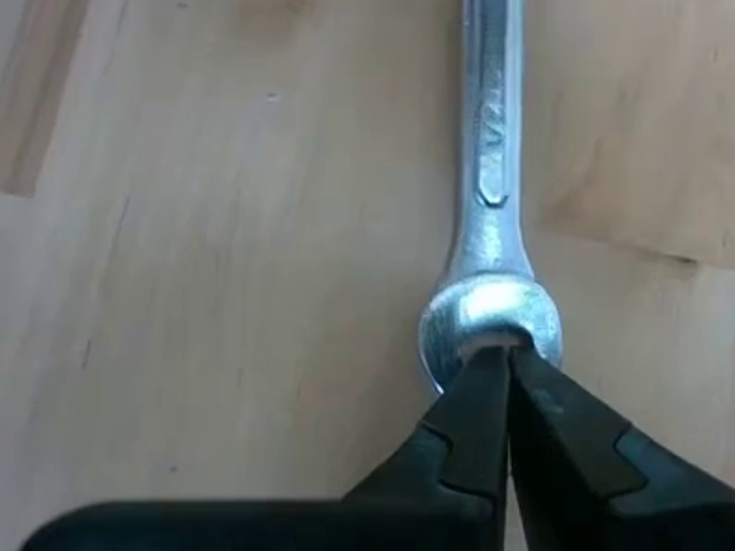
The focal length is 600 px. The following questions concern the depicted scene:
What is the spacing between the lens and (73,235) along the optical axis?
117 mm

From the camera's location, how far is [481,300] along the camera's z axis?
0.108m

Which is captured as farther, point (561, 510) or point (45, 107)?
point (45, 107)

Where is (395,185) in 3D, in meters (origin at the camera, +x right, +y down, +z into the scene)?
(0.006, -0.017, 0.113)

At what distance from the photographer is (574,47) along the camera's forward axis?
0.115m

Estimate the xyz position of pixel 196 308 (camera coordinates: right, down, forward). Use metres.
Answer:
(-0.031, 0.006, 0.116)

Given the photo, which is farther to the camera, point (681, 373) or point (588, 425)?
point (681, 373)

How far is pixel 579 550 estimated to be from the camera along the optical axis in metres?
0.063

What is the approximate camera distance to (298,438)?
0.369ft

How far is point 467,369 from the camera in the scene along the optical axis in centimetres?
9.5

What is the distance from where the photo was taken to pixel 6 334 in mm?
117

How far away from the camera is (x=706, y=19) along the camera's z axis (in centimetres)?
11.7

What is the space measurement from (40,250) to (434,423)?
3.24 inches

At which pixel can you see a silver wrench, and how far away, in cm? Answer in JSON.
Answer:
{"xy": [488, 170], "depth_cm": 11.0}

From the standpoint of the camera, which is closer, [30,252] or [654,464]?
[654,464]

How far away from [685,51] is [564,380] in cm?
7.8

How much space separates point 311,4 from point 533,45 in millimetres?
44

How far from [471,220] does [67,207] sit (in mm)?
74
